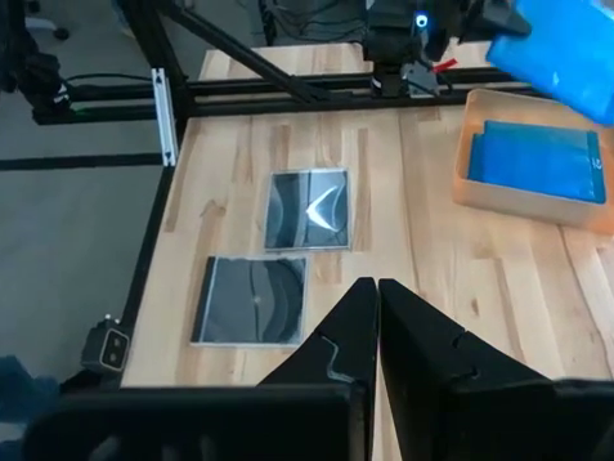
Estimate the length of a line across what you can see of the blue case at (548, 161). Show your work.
Actual span ≈ 18.5 cm
Opposite edges: (472, 152), (601, 168)
Span in the image = √((601 − 472)² + (168 − 152)²) = 130 px
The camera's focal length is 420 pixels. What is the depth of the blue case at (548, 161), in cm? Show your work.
Distance = focal length × actual span ÷ span in the image = 420 × 18.5 ÷ 130 = 59.8 cm
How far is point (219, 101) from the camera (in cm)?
74.7
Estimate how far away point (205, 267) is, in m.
0.59
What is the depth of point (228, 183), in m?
0.67
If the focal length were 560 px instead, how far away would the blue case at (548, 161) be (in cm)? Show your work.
Distance = focal length × actual span ÷ span in the image = 560 × 18.5 ÷ 130 = 79.7 cm
